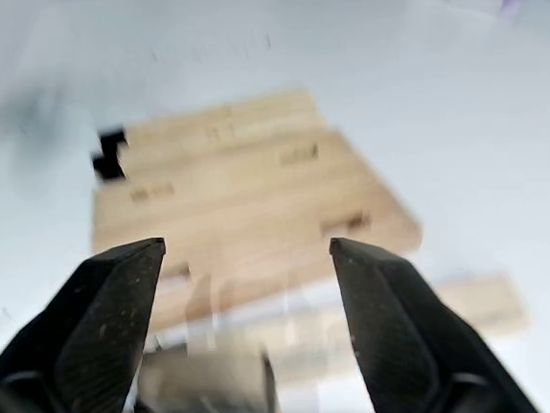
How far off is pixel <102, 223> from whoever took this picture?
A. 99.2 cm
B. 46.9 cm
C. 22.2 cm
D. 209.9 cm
C
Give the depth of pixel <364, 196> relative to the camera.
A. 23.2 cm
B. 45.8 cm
A
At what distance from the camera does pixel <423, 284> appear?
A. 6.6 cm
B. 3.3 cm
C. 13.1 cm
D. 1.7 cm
A
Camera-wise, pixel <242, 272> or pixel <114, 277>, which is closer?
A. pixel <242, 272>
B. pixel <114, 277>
B
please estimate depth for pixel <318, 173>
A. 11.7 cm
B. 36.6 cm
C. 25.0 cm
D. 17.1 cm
C
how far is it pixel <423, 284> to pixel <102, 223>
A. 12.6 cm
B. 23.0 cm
B
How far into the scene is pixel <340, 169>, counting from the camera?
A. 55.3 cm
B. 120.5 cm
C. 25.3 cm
C
